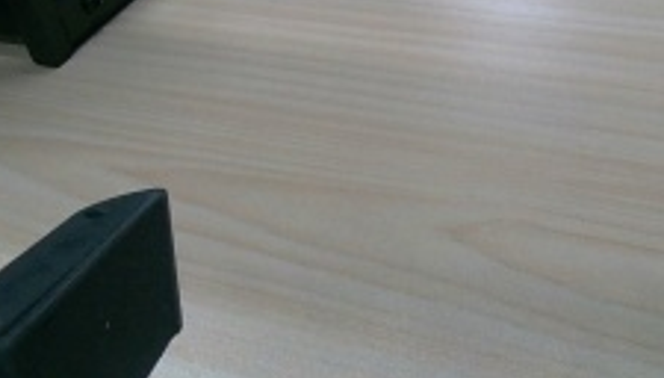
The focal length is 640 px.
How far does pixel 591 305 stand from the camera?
0.239 feet

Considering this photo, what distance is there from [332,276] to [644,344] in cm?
3.7

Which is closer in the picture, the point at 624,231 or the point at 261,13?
the point at 624,231

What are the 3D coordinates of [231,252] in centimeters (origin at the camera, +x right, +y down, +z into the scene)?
(-1.2, 0.8, 8.3)

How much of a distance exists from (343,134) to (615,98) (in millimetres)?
45

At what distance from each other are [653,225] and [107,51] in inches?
3.81

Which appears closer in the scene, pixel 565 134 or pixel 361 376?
pixel 361 376

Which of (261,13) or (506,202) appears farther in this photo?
(261,13)

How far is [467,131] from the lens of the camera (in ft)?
0.318

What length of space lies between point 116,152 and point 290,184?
0.091ft

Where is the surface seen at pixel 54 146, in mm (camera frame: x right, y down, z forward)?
(-42, -7, 102)

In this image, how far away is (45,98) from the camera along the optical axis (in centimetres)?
11.1

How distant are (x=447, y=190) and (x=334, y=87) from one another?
30 millimetres

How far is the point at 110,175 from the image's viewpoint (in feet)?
0.314

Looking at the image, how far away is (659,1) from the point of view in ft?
0.399

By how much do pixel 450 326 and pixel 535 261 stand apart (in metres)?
0.015

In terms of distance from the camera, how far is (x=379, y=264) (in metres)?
0.080

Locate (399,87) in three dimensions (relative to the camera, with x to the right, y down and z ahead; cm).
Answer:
(1.2, -1.7, 10.7)

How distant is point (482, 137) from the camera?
9.6cm

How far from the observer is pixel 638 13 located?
11.9cm

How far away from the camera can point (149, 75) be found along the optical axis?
11.4 centimetres
